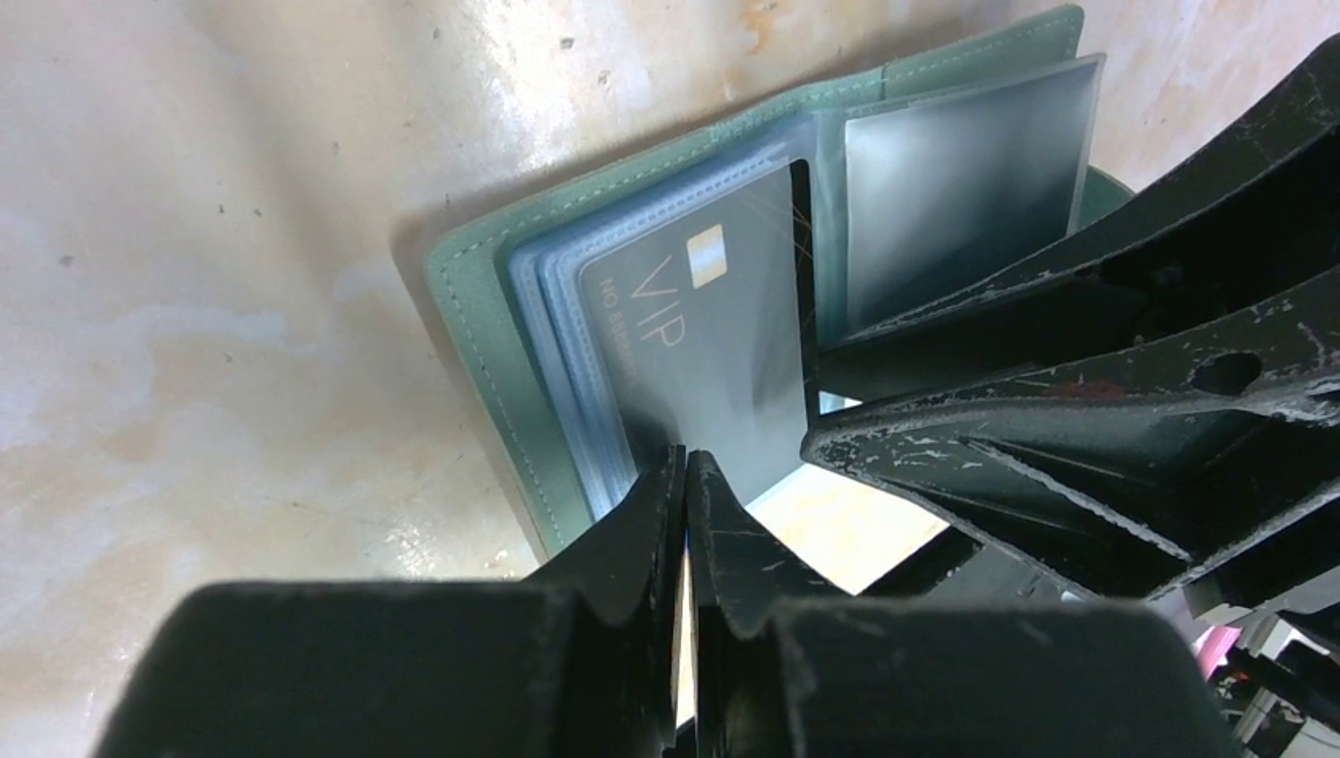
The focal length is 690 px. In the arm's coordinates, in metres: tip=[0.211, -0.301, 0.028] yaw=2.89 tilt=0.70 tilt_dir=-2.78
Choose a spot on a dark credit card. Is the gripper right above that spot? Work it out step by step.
Dark credit card: pixel (691, 292)
Spot straight below the gripper: (643, 435)
Error right in the image: about 0.005 m
Error up in the image: about 0.038 m
Image right, in the arm's axes = (cos(yaw), sin(yaw)) = (cos(2.89), sin(2.89)) = (-0.969, 0.249)
Image up, in the arm's axes = (-sin(yaw), cos(yaw)) = (-0.249, -0.969)
Move = error right * image right + error up * image up = 0.005 * (-0.969, 0.249) + 0.038 * (-0.249, -0.969) = (-0.014, -0.036) m
New position = tip + move = (0.211, -0.301) + (-0.014, -0.036) = (0.197, -0.337) m
Length of the move = sqrt((-0.014)^2 + (-0.036)^2) = 0.039 m
Lined up (within 0.02 m)? 0.039 >= 0.02, so no
